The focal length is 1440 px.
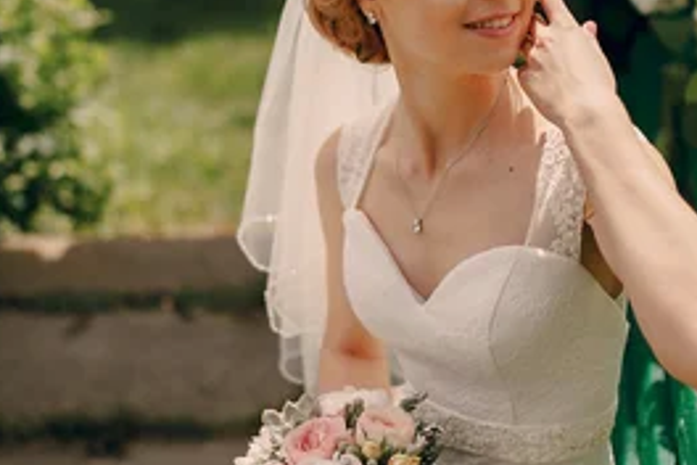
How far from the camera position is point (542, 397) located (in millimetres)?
2436

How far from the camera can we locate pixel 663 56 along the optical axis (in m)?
4.41

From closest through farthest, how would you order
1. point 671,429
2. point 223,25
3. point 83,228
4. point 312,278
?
point 671,429 → point 312,278 → point 83,228 → point 223,25

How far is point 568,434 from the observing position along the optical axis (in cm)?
242

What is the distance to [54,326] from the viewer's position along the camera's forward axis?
4.95m

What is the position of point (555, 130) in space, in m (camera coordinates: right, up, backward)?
(0.37, 0.18, -2.51)

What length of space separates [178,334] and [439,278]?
7.91 ft

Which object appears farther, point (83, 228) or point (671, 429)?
point (83, 228)

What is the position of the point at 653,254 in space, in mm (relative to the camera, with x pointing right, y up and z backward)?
(447, -33, -2094)

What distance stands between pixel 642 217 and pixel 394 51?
0.66m

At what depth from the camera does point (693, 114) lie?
339 centimetres

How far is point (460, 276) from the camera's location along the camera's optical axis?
2.44 metres

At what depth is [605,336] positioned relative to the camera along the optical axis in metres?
2.44

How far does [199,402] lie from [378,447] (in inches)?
88.1

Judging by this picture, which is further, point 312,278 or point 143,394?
point 143,394

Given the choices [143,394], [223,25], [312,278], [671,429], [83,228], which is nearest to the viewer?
[671,429]

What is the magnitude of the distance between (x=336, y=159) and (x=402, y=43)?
1.48ft

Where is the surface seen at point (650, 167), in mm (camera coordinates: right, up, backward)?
(470, 100, -2217)

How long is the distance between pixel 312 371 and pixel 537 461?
1.12 meters

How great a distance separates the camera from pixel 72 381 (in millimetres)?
4581

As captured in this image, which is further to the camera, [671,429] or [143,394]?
[143,394]

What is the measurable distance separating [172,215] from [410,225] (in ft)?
11.0

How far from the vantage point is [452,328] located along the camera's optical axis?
7.98 feet
